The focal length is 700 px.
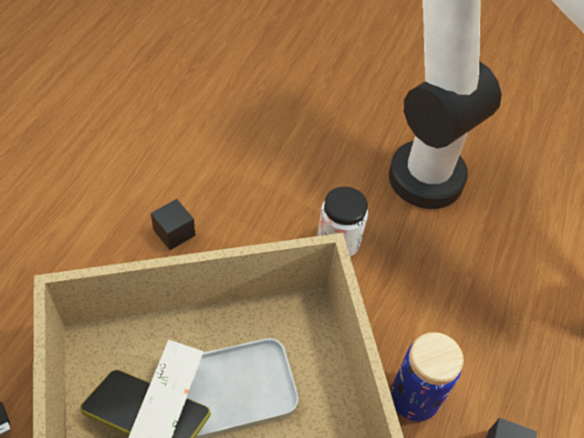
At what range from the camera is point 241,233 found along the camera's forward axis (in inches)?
42.29

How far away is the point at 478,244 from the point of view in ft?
3.572

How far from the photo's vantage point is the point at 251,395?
918 mm

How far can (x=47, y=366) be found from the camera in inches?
32.32

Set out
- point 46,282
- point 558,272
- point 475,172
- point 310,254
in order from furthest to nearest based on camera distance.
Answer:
point 475,172
point 558,272
point 310,254
point 46,282

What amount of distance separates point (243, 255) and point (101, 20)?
67.9 cm

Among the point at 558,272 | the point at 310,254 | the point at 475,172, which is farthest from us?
the point at 475,172

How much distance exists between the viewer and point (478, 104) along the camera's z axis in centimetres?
97.6

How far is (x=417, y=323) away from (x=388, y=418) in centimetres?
23.2

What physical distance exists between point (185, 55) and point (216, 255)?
1.761 feet

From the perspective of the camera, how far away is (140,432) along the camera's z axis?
827 mm

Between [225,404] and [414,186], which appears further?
[414,186]

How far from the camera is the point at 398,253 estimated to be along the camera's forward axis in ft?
3.510

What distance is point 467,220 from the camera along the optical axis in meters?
1.114

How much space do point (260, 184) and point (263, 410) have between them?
37.8 cm

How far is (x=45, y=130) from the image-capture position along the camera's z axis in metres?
1.172

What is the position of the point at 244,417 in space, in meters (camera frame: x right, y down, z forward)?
(-0.062, 0.256, 0.901)

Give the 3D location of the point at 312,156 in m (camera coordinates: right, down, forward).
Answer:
(0.034, -0.105, 1.173)

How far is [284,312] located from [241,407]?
152 millimetres

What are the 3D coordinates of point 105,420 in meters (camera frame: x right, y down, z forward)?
(-0.230, 0.248, 0.859)

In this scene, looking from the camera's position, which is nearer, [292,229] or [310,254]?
[310,254]

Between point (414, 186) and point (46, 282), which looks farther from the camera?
point (414, 186)

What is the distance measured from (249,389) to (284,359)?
0.205 ft
